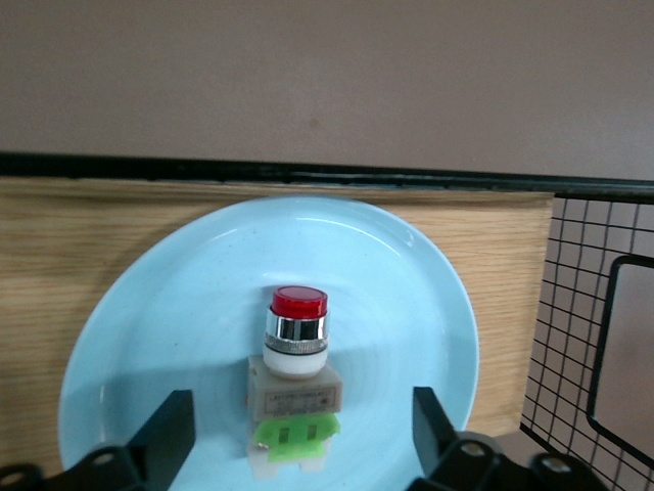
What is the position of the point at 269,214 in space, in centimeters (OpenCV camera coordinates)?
(-2.5, -1.5, 16.5)

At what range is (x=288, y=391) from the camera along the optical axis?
6.29 inches

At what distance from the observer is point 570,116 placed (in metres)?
0.423

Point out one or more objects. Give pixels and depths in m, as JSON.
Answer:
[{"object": "red button", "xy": [297, 384], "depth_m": 0.162}]

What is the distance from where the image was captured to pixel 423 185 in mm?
190

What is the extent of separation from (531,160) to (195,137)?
33.7 cm

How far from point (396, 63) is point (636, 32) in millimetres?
293

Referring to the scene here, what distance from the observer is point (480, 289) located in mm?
228

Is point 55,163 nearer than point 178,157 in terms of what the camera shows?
Yes

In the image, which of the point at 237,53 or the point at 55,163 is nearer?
the point at 55,163

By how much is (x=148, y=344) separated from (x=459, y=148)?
0.331 meters

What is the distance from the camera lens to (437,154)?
38.0cm

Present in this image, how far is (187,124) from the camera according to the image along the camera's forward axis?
0.304 metres

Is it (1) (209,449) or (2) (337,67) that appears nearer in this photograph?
(1) (209,449)

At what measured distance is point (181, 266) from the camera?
0.161 metres

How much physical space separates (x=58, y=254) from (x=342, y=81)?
26.2cm

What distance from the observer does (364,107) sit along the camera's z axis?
34.8 centimetres

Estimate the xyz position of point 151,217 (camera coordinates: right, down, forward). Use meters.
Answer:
(-0.072, -0.013, 0.160)
